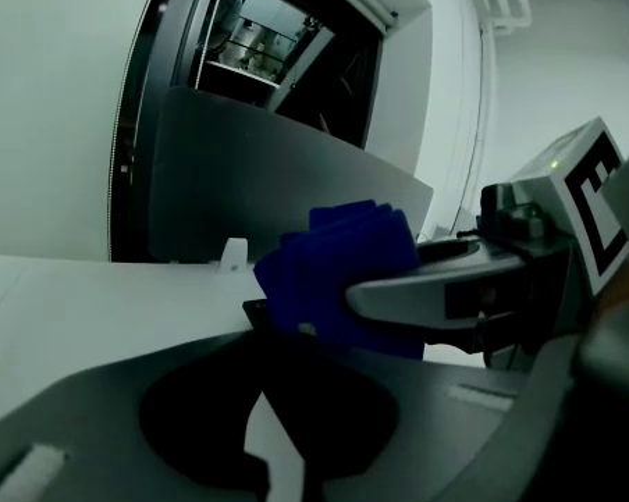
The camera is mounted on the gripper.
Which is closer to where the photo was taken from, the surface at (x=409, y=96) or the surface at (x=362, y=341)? the surface at (x=362, y=341)
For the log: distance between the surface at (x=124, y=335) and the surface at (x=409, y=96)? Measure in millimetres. 1034 mm
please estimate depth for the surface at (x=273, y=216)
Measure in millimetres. 341 mm
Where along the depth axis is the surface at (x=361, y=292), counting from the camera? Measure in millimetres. 126 mm
